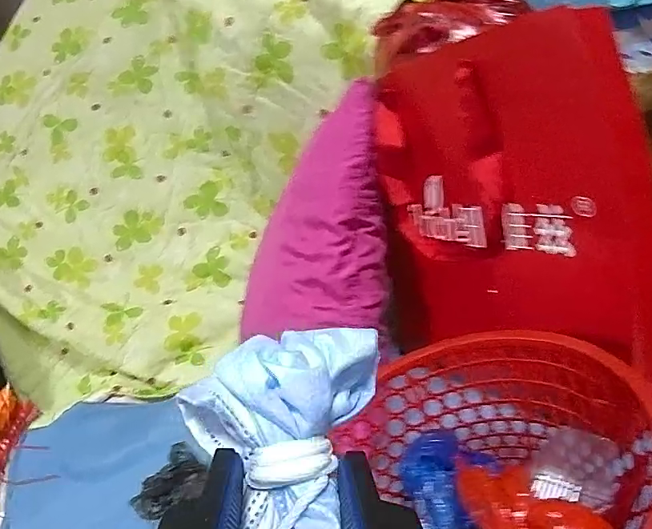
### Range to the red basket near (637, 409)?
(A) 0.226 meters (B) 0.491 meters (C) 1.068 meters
(A) 0.226 meters

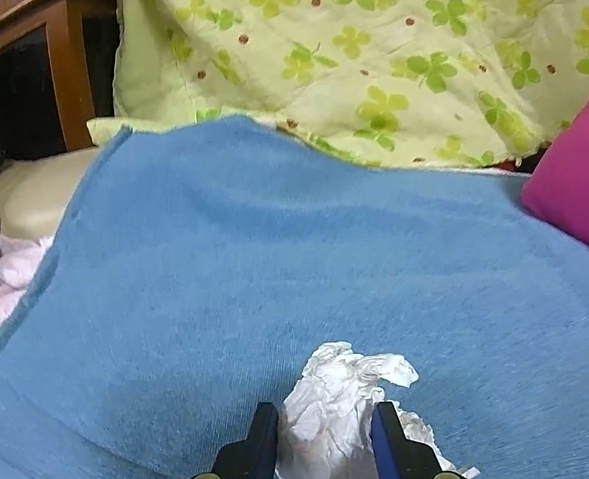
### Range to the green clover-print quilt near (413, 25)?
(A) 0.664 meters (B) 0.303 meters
(A) 0.664 meters

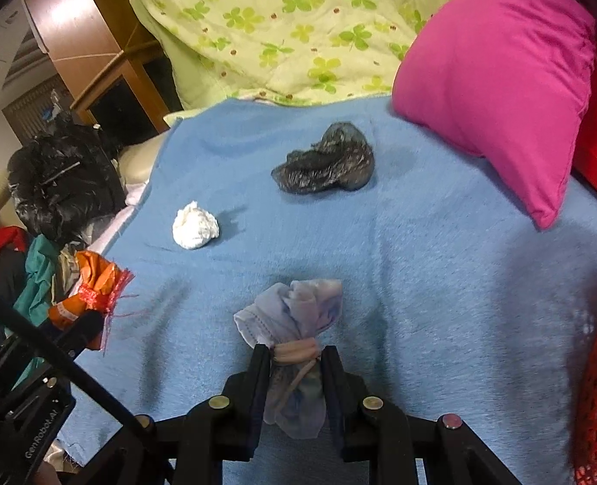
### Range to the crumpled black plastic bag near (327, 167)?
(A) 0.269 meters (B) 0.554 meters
(A) 0.269 meters

